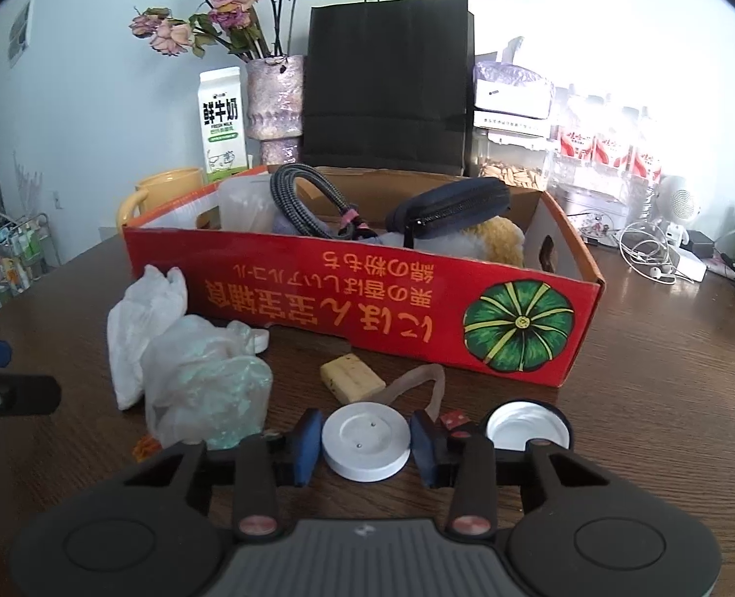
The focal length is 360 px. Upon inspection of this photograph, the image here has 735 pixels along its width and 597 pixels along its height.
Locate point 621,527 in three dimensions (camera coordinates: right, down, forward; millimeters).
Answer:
(46, 39, 43)

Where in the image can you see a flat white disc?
[365,442]

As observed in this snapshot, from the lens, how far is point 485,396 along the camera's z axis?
186 mm

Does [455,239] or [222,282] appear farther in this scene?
[455,239]

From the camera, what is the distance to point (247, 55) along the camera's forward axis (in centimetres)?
50.6

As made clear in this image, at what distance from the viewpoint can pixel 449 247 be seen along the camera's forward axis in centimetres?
24.6

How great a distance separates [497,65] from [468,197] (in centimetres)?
32.0

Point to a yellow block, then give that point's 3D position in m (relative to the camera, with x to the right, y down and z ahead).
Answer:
[351,377], at (-0.008, 0.040, 0.183)

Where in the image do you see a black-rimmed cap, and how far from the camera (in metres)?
(526,422), 0.151 metres

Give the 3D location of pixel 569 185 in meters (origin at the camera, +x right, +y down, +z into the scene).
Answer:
(0.299, -0.174, 0.464)

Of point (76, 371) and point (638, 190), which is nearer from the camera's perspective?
point (76, 371)

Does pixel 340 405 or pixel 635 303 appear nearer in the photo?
pixel 340 405

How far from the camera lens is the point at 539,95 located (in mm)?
380

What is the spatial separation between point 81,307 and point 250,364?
0.263 m

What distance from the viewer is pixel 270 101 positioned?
52.1cm

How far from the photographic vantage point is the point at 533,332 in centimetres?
17.8

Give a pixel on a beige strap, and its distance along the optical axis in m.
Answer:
(435, 373), 0.195 m

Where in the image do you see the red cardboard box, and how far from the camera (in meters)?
[316,293], 0.208 meters

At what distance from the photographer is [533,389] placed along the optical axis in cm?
19.0

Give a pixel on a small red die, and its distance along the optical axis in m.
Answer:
(451, 417), 0.168 m

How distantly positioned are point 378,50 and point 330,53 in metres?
0.078

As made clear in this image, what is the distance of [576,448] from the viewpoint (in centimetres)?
15.3

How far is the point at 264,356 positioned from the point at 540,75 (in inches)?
18.12
